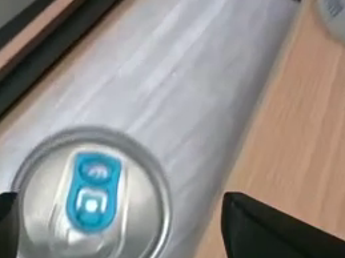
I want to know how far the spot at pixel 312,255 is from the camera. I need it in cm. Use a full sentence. The camera is separated from the spot at pixel 312,255 by 7.7 centimeters.
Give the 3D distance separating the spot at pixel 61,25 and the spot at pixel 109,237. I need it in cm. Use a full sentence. The distance of the spot at pixel 61,25 from the spot at pixel 109,237 is about 14.4 centimeters.
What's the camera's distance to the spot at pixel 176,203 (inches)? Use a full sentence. Seen from the camera, the spot at pixel 176,203 lies at a depth of 10.7 inches.
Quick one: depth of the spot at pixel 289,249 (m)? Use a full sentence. The camera is separated from the spot at pixel 289,249 by 0.082 meters.
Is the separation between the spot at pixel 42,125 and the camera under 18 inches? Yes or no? Yes.
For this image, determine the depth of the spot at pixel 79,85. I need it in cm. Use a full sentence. From the lens, the spot at pixel 79,85 is about 28.4 centimeters away.
